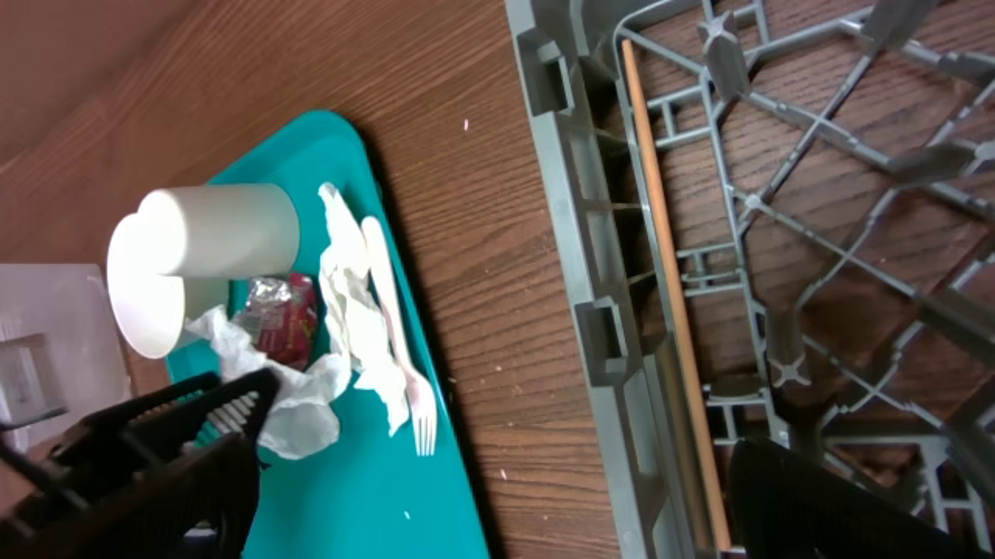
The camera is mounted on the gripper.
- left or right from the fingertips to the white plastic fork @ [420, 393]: left
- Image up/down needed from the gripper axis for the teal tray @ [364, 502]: down
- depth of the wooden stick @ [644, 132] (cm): 24.0
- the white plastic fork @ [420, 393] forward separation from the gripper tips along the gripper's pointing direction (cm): 19.0
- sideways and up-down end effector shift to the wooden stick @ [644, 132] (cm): 7.1 to the right, then 3.4 up
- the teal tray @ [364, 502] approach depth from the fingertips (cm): 19.7
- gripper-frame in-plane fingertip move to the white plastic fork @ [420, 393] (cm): 4.7 to the left, then 13.0 down
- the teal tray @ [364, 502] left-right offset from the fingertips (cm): 9.6 to the left
